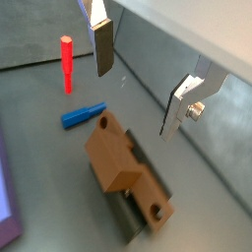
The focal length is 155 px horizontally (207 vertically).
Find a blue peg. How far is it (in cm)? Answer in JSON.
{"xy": [83, 116], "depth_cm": 32.6}
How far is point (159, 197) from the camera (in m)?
0.226
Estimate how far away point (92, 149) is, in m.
0.209
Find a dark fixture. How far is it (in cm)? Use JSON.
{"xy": [126, 215], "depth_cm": 20.3}
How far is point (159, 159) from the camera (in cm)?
32.6
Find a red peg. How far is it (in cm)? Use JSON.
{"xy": [67, 64], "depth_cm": 33.0}
